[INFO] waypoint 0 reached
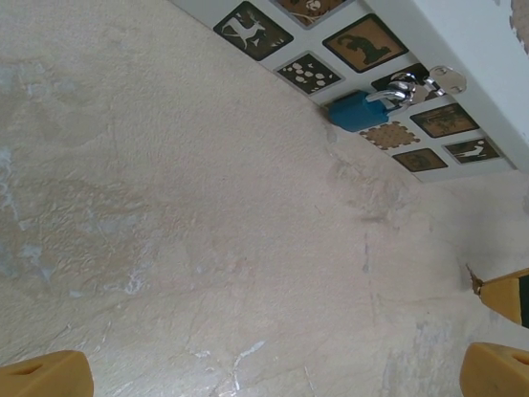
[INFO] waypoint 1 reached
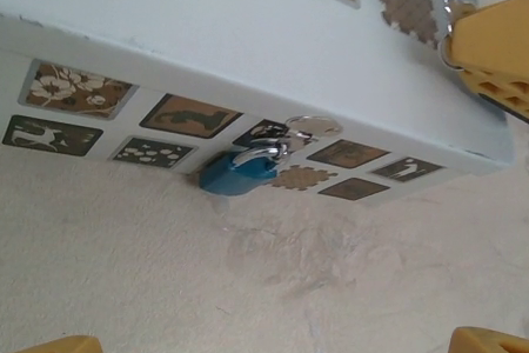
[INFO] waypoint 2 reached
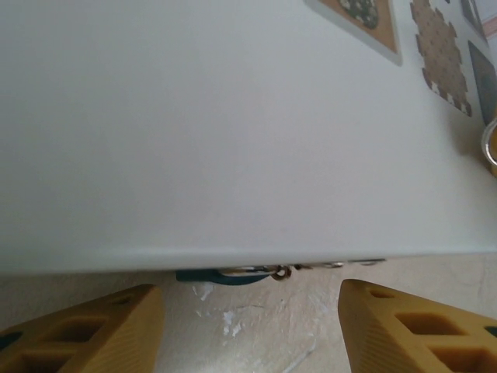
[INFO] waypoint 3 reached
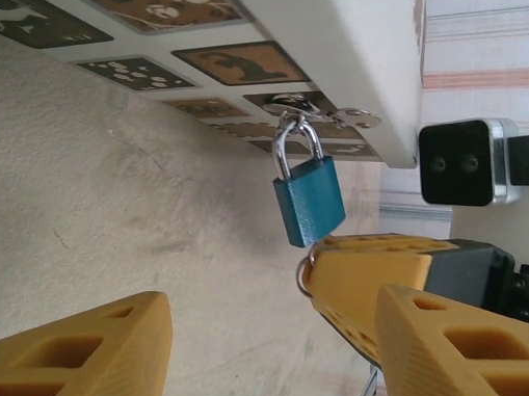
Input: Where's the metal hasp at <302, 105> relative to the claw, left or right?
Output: Right.
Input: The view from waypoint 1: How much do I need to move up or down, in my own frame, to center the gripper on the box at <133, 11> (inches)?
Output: 2.4in up.
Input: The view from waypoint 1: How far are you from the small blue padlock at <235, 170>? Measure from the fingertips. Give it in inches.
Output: Around 3.9in.
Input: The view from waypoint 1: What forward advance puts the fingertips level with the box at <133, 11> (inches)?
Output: Around 2.1in.
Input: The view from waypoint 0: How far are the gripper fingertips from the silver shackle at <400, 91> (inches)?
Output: Around 6.0in.
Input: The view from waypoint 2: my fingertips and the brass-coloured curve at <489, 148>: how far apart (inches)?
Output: Around 3.2in.
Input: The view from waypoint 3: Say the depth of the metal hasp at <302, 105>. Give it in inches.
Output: Around 5.1in.
